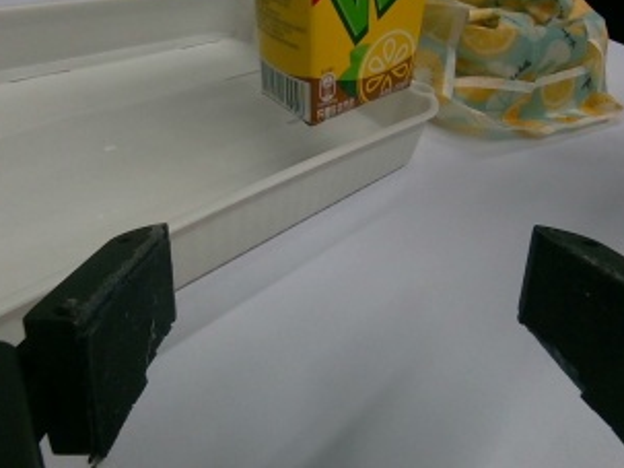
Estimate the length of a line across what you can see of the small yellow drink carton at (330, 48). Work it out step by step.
Physical size ≈ 7.6 cm
Opposite edges: (260, 48), (414, 48)
Size in pixels = 414 − 260 = 154 px
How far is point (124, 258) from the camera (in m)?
0.082
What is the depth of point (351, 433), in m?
0.156
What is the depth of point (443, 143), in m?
0.302
